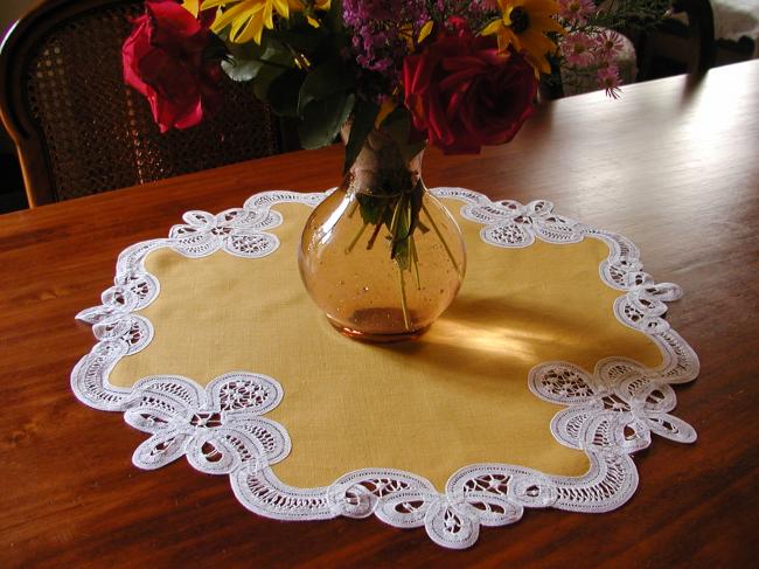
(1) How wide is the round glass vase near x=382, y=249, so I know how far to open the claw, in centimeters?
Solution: roughly 14.1cm
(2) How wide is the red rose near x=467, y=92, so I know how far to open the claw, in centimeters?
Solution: roughly 9.5cm
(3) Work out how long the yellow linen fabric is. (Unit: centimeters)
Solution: roughly 46.5cm
